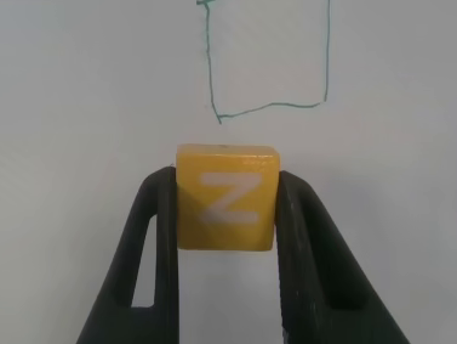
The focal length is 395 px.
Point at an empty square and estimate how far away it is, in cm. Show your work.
Location: (268, 45)
Opposite edges: (205, 54), (329, 37)
Apparent size = sqrt((329 - 205)^2 + (54 - 37)^2) = 125 px
Physical size ≈ 4.9 cm
Depth = focal length * physical size / apparent size = 395 * 4.9 / 125 = 15.5 cm
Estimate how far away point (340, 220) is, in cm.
18.5
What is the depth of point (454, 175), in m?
0.179
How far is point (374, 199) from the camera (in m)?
0.182
